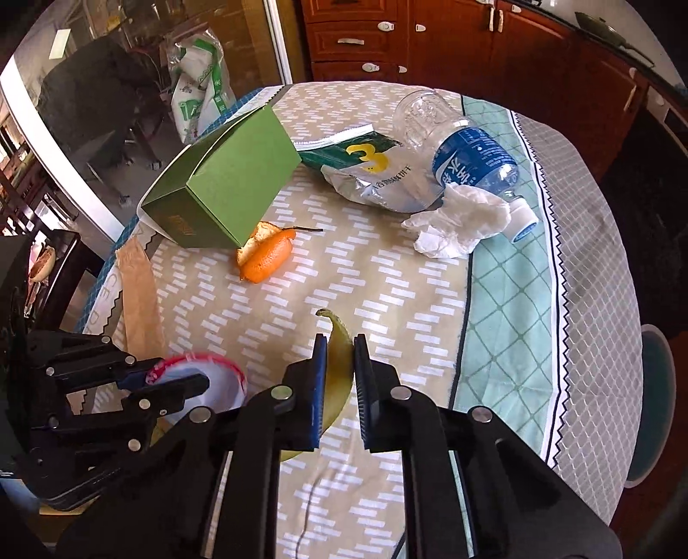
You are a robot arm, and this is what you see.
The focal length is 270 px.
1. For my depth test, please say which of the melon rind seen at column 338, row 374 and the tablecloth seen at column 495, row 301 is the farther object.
the tablecloth
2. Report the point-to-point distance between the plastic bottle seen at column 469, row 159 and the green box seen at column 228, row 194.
16.4 cm
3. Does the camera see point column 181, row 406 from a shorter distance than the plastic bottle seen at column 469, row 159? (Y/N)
Y
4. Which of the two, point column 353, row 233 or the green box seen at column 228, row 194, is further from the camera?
point column 353, row 233
